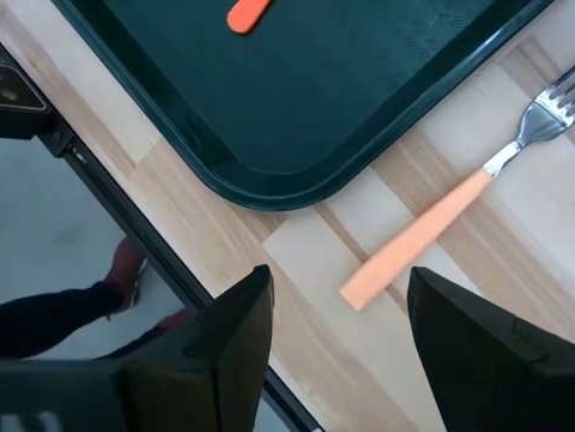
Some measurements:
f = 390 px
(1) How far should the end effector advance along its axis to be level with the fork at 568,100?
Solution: It's 5.1 inches.
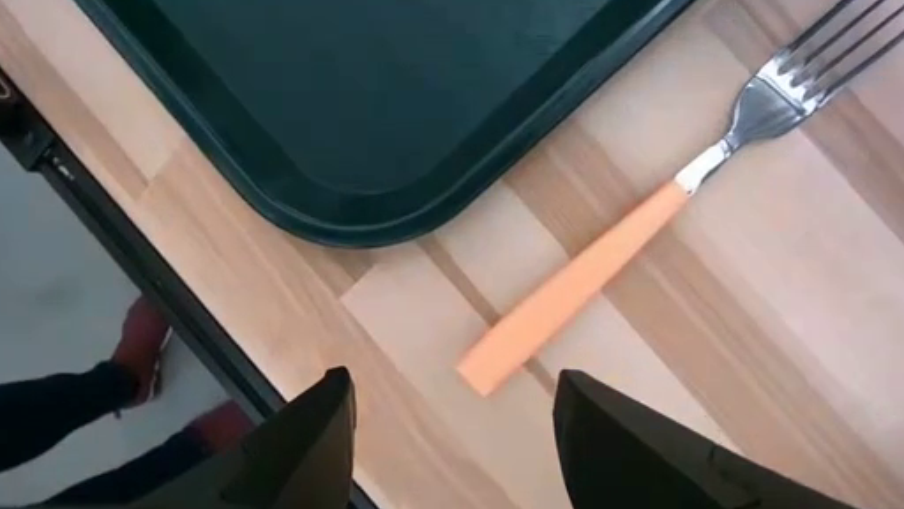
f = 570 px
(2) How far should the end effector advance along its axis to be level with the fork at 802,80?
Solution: It's 5.0 inches.
